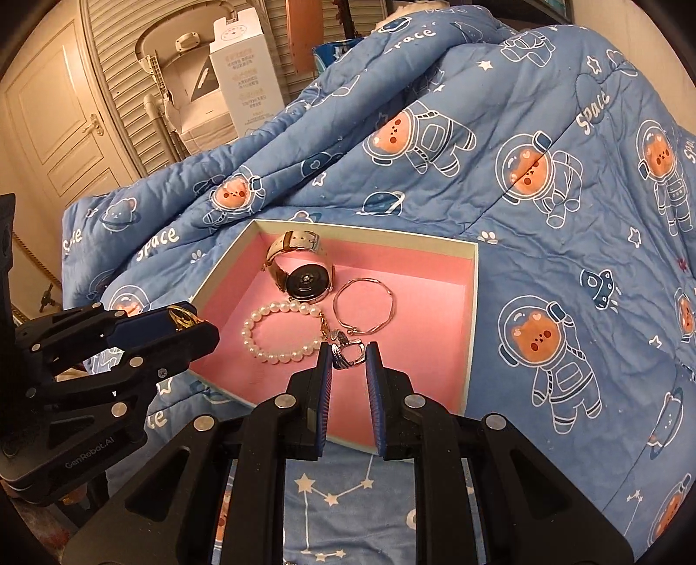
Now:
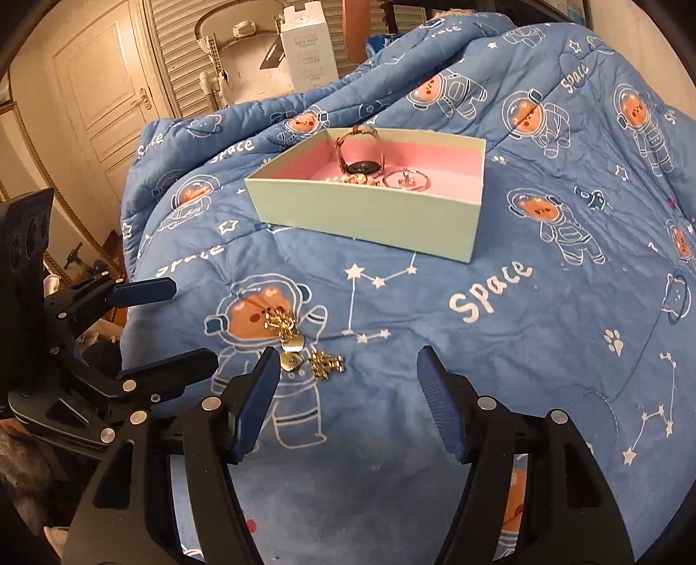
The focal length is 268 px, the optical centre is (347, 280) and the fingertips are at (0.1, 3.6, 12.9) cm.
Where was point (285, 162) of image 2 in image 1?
[207, 293]
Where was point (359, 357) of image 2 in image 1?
out of view
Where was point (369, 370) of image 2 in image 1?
out of view
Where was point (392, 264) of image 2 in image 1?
[346, 475]
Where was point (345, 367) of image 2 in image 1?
out of view
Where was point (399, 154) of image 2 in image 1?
[354, 256]
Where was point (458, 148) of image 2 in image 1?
[436, 255]
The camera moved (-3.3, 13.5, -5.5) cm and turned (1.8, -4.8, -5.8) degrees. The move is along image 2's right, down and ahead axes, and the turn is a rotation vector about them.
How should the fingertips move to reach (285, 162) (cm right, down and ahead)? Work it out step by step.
In image 1: (207, 293)
Lens distortion: too large to triangulate
Depth ≈ 25.7 cm
Right of the camera ≈ -6.5 cm
Down from the camera ≈ -12.4 cm
From the fingertips = (right, down, depth) - fingertips = (-6.5, -12.4, 25.7) - (0.1, 3.6, 12.9) = (-6.6, -16.0, 12.8) cm
Between the fingers? no
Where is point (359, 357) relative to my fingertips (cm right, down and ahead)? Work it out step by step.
In image 1: out of view, so can't triangulate
Depth ≈ 14.0 cm
Right of the camera = (x - centre x) · depth / focal length = (359 - 347) · 14.0 / 268 = 0.6 cm
Down from the camera = (y - centre y) · depth / focal length = (357 - 280) · 14.0 / 268 = 4.0 cm
From the fingertips = (right, down, depth) - fingertips = (0.6, 4.0, 14.0) - (0.1, 3.6, 12.9) = (0.5, 0.4, 1.1) cm
Between the fingers? maybe
